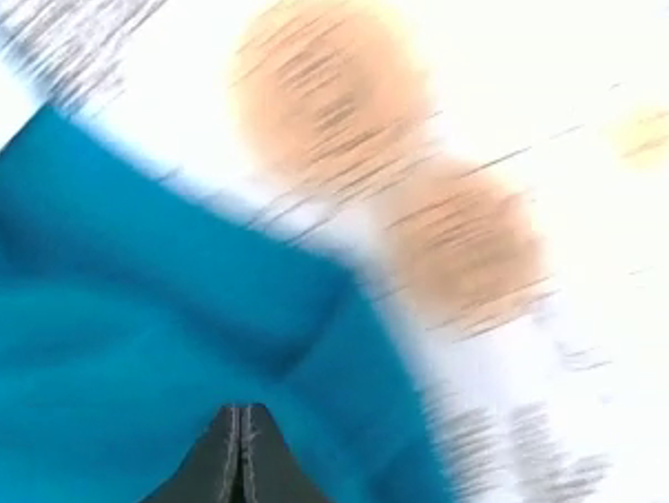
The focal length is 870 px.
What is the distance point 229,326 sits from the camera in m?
0.168

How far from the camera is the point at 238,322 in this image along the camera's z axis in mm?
168

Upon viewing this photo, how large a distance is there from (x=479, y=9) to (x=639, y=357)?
0.072 meters

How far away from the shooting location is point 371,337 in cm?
17.0

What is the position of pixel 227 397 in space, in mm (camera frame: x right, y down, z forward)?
(-21, 28, 166)

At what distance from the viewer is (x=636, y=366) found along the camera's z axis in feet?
0.558

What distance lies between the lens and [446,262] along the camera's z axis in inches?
6.69

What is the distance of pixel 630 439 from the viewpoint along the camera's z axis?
0.561 feet

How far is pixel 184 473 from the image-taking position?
0.350 ft

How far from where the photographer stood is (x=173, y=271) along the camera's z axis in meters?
0.168

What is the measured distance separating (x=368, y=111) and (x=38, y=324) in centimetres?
7.5

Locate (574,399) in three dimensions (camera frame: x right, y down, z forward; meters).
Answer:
(0.046, 0.029, 0.171)

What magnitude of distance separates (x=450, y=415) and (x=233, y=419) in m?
0.054

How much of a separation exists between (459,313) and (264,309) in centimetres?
3.8

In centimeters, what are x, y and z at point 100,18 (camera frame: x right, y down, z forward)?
(-4.6, -4.5, 16.9)

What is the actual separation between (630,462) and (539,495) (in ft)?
0.060

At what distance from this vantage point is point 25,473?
0.167m

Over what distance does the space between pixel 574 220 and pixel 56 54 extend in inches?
4.13
